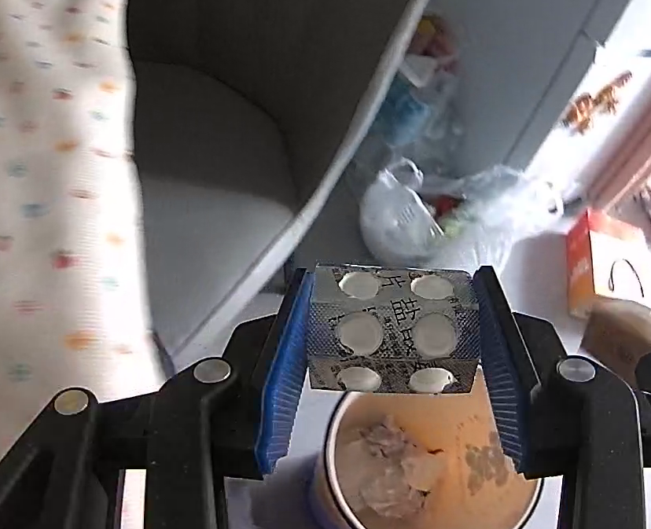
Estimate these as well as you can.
| the spot at (31, 51) camera depth | 20.4cm |
| the spot at (378, 277) z-depth | 12.0cm |
| depth at the spot at (146, 384) | 16.0cm |
| measured depth of the spot at (454, 119) | 102.2cm |
| depth at the spot at (425, 429) | 65.4cm |
| 3D distance between the spot at (336, 54) and the spot at (425, 429) | 50.9cm |
| camera depth of the spot at (395, 260) | 99.2cm |
